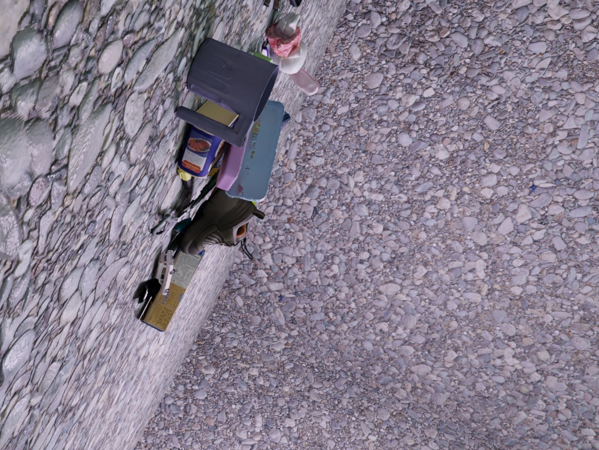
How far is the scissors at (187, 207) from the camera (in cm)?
104.5
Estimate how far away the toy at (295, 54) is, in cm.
121.8
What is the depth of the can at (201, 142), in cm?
93.8
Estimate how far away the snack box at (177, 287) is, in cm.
128.3
